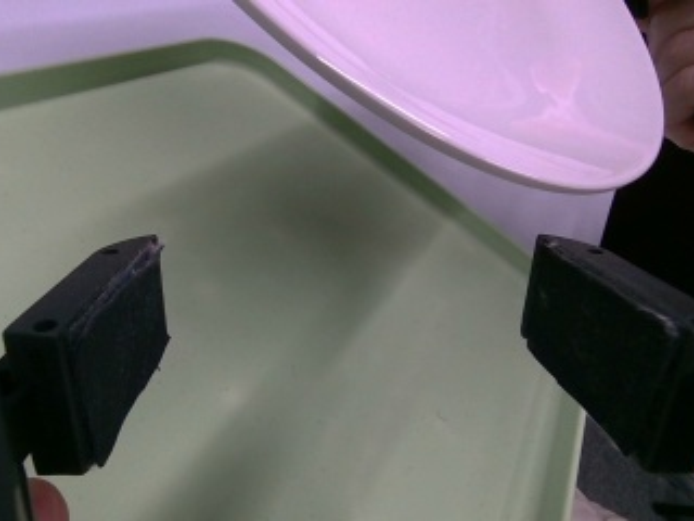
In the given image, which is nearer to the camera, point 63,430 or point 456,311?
point 63,430

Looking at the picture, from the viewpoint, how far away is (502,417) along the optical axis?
197 millimetres

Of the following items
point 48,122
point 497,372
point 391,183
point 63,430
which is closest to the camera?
point 63,430

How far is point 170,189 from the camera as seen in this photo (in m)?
0.192

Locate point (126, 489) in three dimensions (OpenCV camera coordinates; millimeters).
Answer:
(-58, 60, 119)

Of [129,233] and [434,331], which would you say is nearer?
[129,233]

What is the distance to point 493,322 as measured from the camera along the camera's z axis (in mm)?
234

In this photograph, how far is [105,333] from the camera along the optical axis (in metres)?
0.073

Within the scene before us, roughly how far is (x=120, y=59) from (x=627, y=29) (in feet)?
0.745

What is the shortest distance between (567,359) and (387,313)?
11.4 cm

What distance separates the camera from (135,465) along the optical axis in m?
0.124

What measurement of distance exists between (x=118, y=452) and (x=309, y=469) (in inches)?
2.23

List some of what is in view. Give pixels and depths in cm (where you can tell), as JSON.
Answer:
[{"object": "tray", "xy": [287, 270], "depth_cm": 19.4}, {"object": "plate", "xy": [484, 74]}]

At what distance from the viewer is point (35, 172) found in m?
0.166

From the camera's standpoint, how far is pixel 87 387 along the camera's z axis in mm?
68

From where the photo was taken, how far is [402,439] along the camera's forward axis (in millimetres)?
168

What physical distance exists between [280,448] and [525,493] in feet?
0.313

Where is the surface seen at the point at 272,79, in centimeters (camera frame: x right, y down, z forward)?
(-4.6, -11.0, 28.2)
